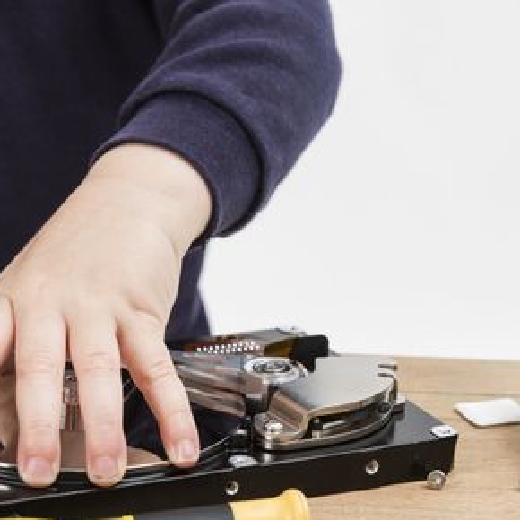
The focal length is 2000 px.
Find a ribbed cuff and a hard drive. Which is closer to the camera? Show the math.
Ribbed cuff: pixel (201, 151), depth ≈ 59.3 cm
Hard drive: pixel (234, 415), depth ≈ 52.6 cm
Comparison: 52.6 < 59.3
Closer: hard drive
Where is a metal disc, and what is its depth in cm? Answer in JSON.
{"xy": [70, 440], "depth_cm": 51.4}
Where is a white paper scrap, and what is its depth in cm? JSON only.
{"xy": [494, 413], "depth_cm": 57.3}
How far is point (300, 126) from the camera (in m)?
0.641
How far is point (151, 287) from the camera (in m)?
0.544
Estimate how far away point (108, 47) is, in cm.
73.6
